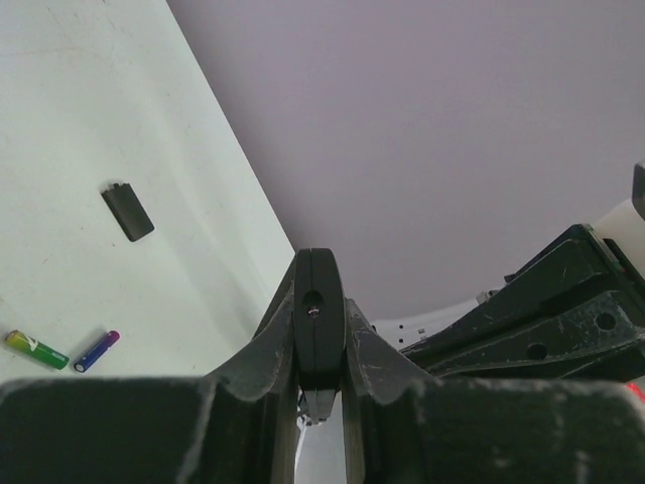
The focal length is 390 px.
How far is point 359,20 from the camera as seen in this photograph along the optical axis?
648 mm

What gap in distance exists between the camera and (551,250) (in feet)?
0.66

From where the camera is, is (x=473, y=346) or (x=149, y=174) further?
(x=149, y=174)

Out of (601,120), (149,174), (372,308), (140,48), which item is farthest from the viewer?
(372,308)

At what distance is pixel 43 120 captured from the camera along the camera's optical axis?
0.35 metres

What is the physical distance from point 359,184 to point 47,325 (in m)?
0.58

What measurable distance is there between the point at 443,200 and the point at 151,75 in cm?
53.4

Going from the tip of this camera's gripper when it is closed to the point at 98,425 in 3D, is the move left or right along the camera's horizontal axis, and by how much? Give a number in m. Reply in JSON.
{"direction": "left", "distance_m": 0.017}

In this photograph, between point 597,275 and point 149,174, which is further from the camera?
point 149,174

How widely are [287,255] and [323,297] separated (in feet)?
2.13

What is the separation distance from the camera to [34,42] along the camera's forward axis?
364mm

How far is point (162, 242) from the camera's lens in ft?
1.45

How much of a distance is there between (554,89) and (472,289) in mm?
404

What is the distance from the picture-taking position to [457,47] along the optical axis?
0.64 meters

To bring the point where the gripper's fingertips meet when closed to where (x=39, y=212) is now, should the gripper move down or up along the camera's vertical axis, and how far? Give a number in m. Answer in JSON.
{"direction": "up", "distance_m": 0.044}

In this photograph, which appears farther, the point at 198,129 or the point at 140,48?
the point at 198,129

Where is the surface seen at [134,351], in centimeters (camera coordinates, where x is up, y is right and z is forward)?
(-9.8, -17.6, 36.0)

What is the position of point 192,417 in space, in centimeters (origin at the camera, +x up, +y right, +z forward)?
(-1.5, -1.2, 3.4)

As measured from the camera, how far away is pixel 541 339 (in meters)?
0.19

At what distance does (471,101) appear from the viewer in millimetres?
667

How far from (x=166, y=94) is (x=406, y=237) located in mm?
505

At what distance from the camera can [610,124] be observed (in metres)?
0.65

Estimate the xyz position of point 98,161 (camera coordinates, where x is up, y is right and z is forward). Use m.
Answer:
(0.083, -0.228, 0.391)

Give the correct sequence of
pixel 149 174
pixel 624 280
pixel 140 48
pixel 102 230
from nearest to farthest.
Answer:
pixel 624 280 → pixel 102 230 → pixel 149 174 → pixel 140 48

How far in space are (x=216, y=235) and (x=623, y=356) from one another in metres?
0.47

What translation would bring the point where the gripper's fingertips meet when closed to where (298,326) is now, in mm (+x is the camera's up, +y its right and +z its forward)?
(-3, -5, -47)

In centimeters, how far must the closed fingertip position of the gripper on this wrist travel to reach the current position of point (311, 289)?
4.3
